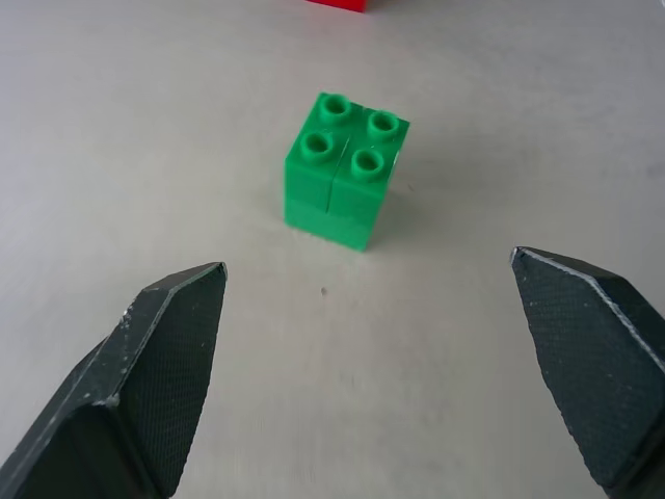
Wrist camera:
Tell me how wide the green cube at <340, 161> is. Answer in mm. Tell me briefly.
=> Just about 30 millimeters.
How much does the green cube at <340, 161> measure along its longest side? Answer in mm. Tell me briefly.
=> It's 45 millimeters long.
Checking: how far is the green cube at <340, 161> from my camera right now? Answer in mm. Tell me briefly.
=> I'd say 123 millimeters.
